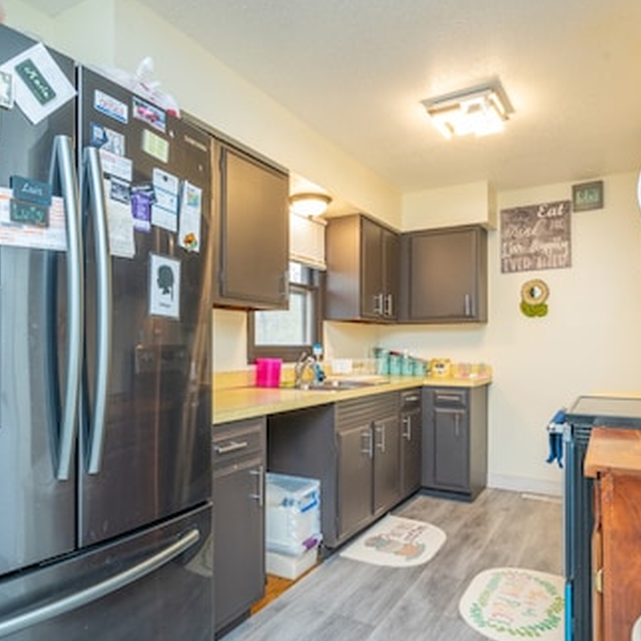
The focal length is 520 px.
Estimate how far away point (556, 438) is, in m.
2.219
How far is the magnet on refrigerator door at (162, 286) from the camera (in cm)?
131.3
